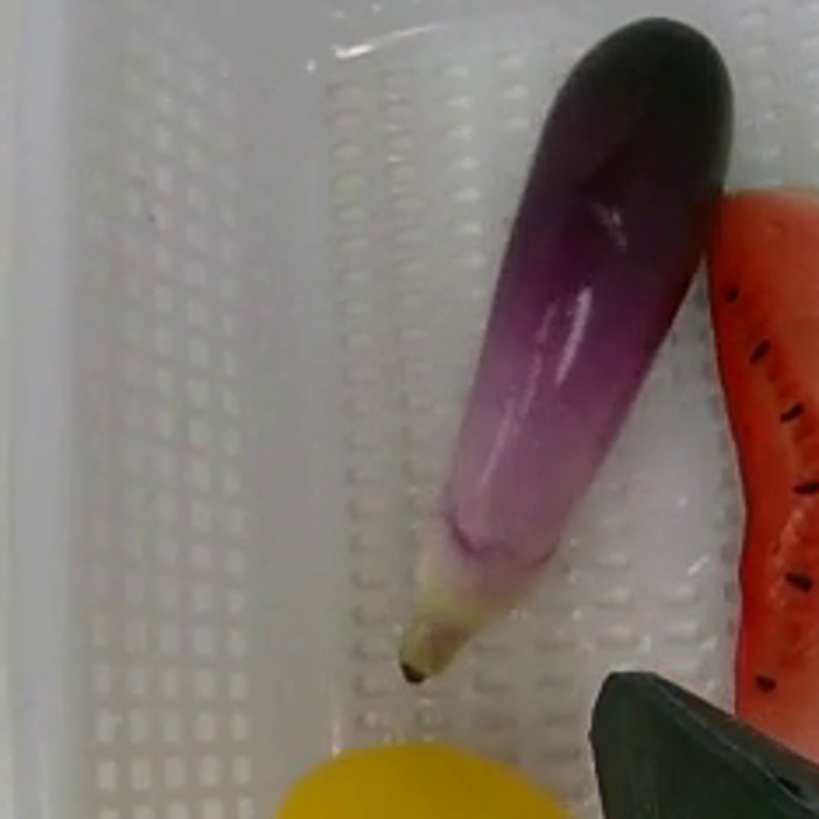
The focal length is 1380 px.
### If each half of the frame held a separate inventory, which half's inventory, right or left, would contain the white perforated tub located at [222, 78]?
Left

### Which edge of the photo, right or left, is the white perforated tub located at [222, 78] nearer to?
Left

